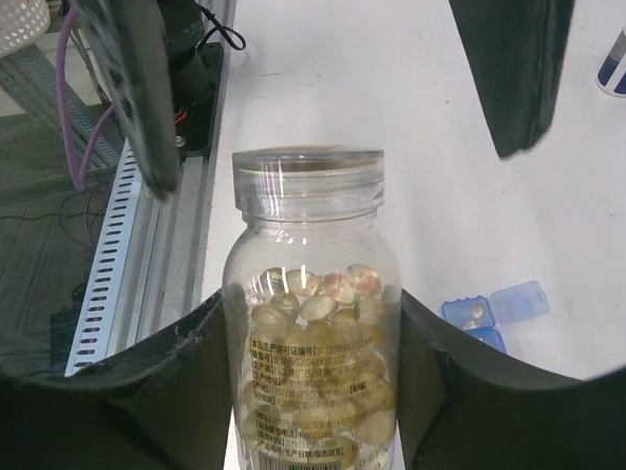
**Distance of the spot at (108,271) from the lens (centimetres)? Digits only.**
43.2

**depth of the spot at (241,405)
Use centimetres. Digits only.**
11.1

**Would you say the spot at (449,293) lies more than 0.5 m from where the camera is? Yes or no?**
no

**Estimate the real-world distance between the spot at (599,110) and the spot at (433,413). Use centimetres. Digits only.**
49.1

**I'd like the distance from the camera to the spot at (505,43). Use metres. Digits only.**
0.104

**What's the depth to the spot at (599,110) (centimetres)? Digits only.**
44.2

